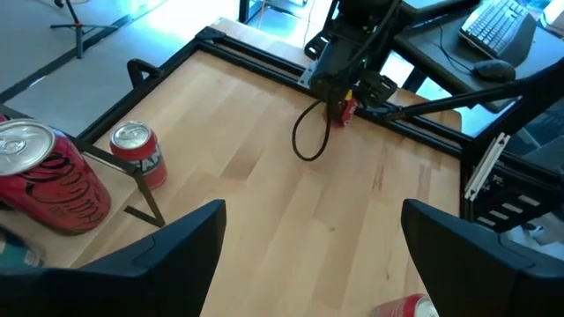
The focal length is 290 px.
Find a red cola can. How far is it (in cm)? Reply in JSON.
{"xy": [51, 187], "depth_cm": 23.1}
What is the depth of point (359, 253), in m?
0.502
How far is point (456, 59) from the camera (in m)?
0.805
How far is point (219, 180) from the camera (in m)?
0.536
